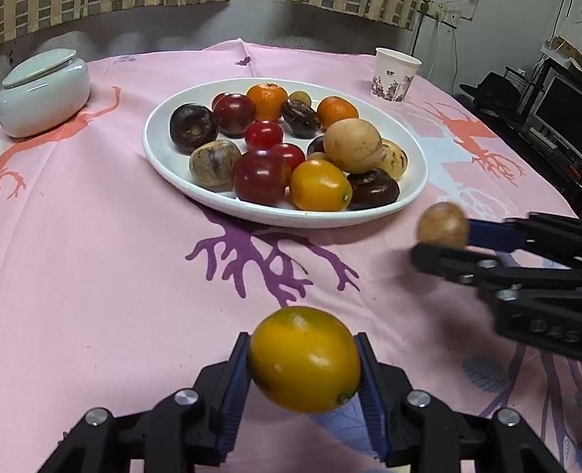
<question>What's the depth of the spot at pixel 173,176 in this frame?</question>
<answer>182 millimetres.</answer>
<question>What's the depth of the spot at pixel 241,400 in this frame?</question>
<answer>88 millimetres.</answer>
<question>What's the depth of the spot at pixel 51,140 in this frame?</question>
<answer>256 millimetres.</answer>
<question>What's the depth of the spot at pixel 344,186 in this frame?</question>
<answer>197 millimetres.</answer>
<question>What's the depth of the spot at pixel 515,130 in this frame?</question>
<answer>1019 millimetres.</answer>
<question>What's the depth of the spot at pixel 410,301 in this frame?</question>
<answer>188 millimetres.</answer>
